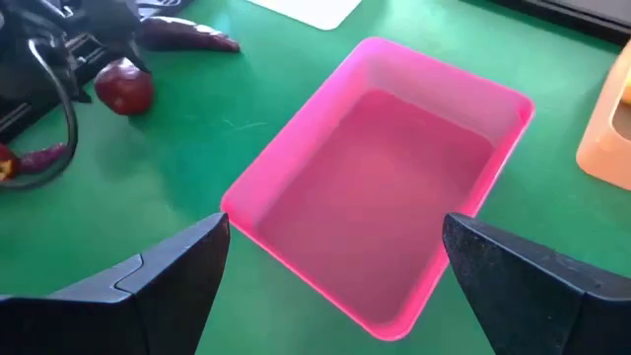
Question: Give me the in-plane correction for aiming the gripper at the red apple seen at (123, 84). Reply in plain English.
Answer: Needs 0.251 m left and 0.025 m up to point at the red apple seen at (123, 84).

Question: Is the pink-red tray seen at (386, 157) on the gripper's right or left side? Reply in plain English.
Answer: Looks like right.

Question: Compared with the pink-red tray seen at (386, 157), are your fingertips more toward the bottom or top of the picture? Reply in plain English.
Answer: The fingertips are closer to the bottom edge than the pink-red tray seen at (386, 157).

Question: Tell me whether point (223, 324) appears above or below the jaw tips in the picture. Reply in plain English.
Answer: In the picture, point (223, 324) is below the jaw tips.

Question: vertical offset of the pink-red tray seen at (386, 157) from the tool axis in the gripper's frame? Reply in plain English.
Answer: The TCP, moving up or down in the gripper frame to center on the pink-red tray seen at (386, 157), needs to go 0.050 m down.

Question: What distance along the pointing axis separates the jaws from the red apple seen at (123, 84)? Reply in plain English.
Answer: Still 0.318 m.

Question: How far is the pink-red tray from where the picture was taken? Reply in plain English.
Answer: Roughly 0.363 m from the viewpoint.

